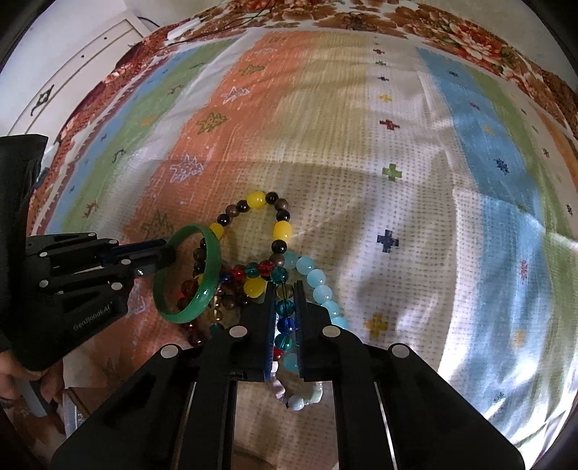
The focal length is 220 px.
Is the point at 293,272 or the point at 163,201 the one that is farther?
the point at 163,201

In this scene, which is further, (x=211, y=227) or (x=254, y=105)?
(x=254, y=105)

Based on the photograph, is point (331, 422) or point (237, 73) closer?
point (331, 422)

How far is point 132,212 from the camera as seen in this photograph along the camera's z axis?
187mm

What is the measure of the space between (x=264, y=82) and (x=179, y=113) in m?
0.12

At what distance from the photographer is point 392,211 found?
0.15 m

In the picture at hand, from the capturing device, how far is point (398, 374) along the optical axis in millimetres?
54

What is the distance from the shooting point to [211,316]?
13.8 cm

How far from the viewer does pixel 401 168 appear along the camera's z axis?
0.16 m

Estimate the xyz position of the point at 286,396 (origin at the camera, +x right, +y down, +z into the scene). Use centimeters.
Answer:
(-0.1, 9.8, 11.2)

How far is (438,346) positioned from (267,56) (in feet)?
1.40

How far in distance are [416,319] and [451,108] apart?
0.827 feet

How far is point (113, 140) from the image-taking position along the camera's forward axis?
0.850ft

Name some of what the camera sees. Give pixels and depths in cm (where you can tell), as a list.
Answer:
- yellow-and-brown bead bracelet (280,227)
- light blue bead bracelet (318,285)
- white cabinet (83,65)
- cloth (415,180): 15.1 cm

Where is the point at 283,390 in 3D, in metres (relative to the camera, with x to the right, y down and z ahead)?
(-0.003, 0.092, 0.111)

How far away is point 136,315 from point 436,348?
224 millimetres

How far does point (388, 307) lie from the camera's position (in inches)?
4.86

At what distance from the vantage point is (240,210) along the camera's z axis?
16.6 centimetres
